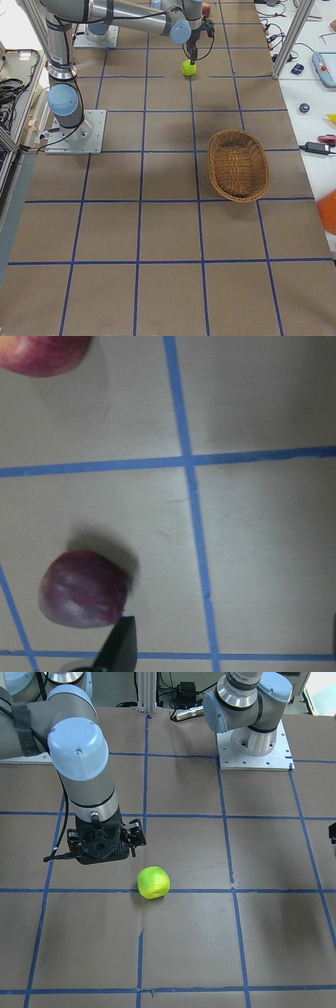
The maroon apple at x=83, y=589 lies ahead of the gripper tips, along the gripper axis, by 14.1 centimeters.
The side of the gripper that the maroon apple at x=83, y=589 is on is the left.
